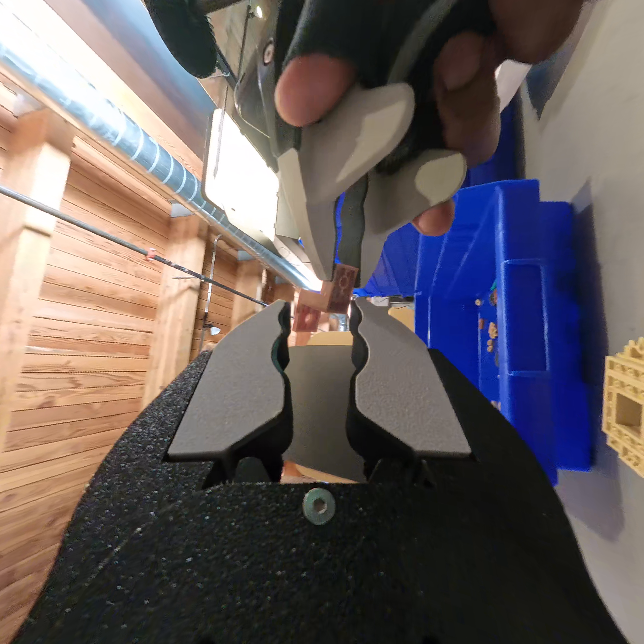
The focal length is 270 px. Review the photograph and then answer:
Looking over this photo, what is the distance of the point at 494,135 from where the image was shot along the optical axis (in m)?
0.12

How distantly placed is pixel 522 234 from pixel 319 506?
21.6 cm

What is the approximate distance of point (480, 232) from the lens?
0.26 metres

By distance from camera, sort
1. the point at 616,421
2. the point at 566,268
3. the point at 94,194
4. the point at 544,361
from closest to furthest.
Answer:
1. the point at 616,421
2. the point at 544,361
3. the point at 566,268
4. the point at 94,194

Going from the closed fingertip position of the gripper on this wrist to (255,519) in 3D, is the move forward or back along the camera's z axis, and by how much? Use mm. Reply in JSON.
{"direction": "back", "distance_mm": 96}

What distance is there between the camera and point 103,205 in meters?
2.31

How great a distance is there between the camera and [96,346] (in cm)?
229.7

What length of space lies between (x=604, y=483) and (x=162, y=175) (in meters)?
2.51

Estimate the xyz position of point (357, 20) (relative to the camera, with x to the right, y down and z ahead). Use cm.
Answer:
(1.1, -9.6, 8.6)

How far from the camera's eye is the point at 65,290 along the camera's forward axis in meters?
2.07

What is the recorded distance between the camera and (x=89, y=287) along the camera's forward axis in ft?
7.30

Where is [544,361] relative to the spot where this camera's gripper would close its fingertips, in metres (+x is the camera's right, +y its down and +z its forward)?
(0.140, 0.034, 0.025)

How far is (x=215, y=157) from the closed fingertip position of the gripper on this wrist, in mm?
609

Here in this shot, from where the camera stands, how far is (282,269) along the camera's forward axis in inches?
153.10

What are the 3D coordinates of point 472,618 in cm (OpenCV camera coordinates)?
(2.1, 4.2, 3.8)

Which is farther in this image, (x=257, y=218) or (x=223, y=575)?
(x=257, y=218)

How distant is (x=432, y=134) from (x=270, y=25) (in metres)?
0.08

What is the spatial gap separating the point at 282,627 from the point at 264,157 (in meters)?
0.88

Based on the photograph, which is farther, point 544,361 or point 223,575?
point 544,361

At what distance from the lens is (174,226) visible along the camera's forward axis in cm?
294.9

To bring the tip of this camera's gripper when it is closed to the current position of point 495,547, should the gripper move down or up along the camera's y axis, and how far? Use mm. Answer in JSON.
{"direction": "down", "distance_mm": 47}

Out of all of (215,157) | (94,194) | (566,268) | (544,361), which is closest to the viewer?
(544,361)

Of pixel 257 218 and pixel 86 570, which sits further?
pixel 257 218

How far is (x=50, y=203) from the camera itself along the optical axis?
165.6cm

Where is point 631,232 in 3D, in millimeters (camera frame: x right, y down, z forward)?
(165, -48, 144)

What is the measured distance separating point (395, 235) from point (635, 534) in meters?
0.31
